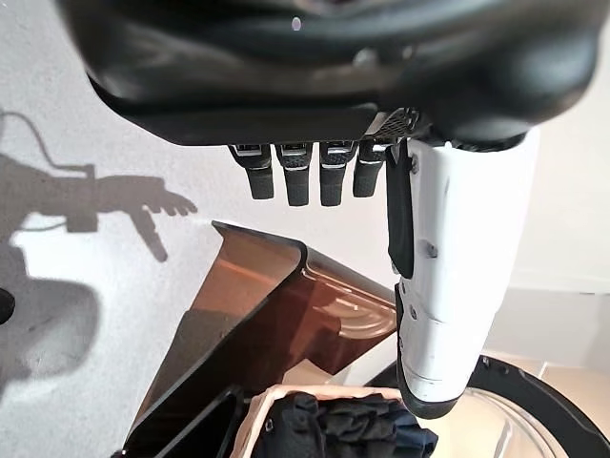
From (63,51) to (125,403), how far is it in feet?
1.87

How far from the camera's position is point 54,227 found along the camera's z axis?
459 mm

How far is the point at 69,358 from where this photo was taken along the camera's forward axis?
18.60 inches

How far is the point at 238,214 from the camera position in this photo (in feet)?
2.15

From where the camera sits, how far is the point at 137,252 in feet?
1.73

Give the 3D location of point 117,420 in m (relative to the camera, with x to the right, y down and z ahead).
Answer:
(-0.326, 0.328, 0.512)

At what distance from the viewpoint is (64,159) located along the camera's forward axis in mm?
465

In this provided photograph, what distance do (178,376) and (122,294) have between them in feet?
0.60

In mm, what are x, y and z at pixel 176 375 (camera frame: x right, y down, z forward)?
(-251, 278, 565)

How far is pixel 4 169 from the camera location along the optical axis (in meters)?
0.43

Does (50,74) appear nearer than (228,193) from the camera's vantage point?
Yes

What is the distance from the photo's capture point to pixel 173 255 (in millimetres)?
566

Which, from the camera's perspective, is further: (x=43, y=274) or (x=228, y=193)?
(x=228, y=193)

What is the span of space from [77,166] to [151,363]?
349 mm

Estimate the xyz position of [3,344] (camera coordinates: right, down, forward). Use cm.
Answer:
(-43.5, 17.0, 42.8)

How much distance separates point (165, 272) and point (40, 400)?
9.63 inches

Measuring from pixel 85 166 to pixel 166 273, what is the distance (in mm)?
214

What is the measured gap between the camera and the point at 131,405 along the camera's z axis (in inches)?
20.61

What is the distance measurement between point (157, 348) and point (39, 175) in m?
0.33

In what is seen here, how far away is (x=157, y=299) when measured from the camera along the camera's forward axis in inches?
21.59
